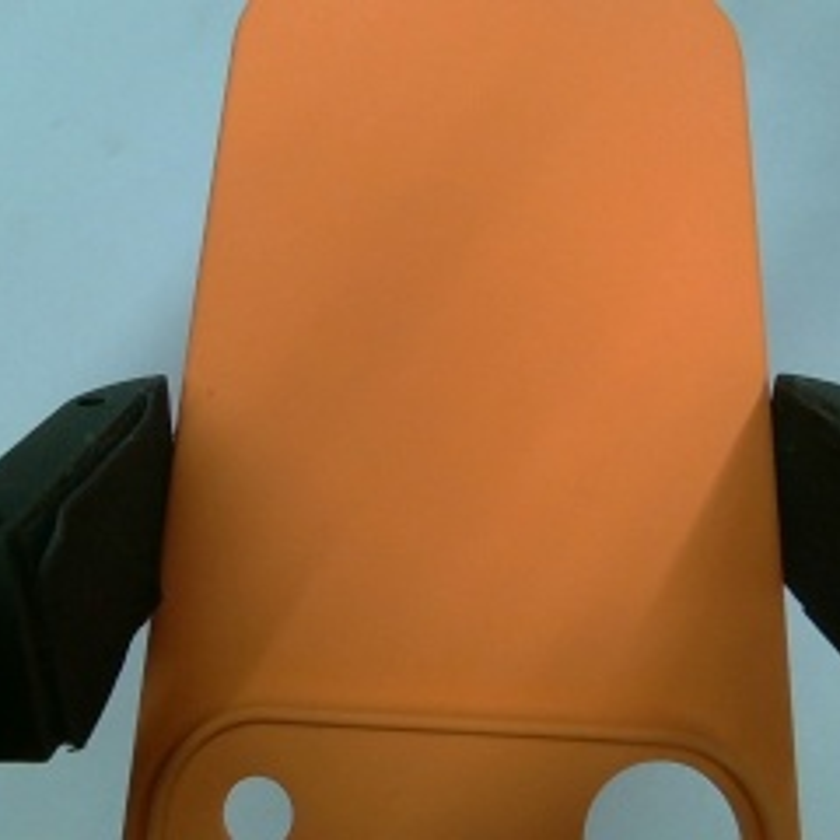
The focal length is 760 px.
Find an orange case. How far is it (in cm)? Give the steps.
Position in the image: (467, 621)
Endpoints: (180, 420), (768, 420)
Apparent size = 768 - 180 = 588 px
Real size: about 7.0 cm
Depth = focal length * real size / apparent size = 760 * 7.0 / 588 = 9.0 cm
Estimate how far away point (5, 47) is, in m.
0.247
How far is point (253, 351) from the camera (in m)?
0.091
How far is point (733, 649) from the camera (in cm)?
8.3
